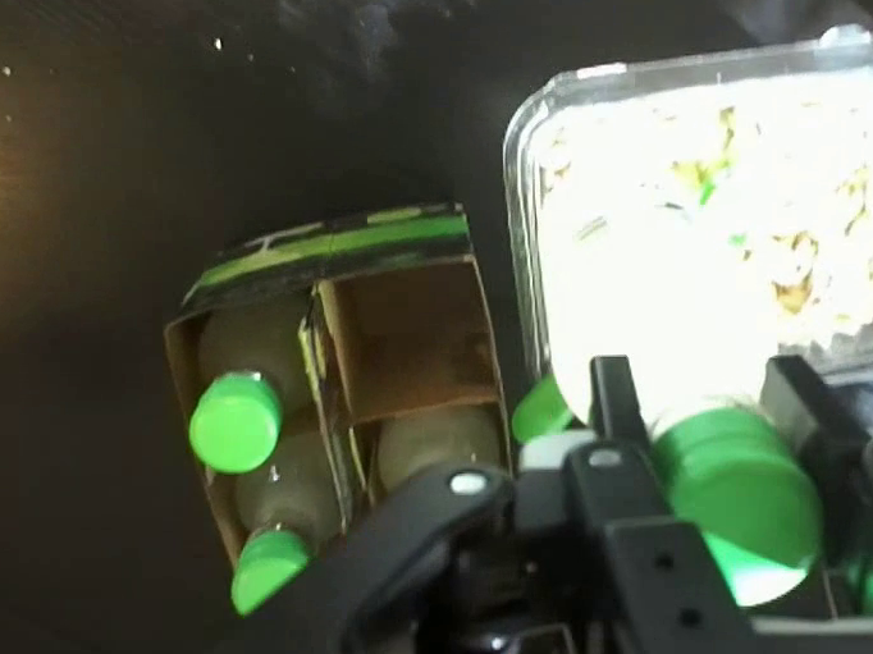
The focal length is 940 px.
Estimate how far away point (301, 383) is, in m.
0.320
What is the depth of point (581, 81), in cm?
36.5
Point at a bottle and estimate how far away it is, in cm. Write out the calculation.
Pixel: (443, 434)
Opposite edges: (376, 458), (495, 429)
Apparent span = √((495 - 376)² + (458 - 429)²) = 122 px
Actual span ≈ 4.9 cm
Depth = focal length · actual span / apparent span = 940 · 4.9 / 122 = 37.8 cm
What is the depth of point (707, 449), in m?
0.142
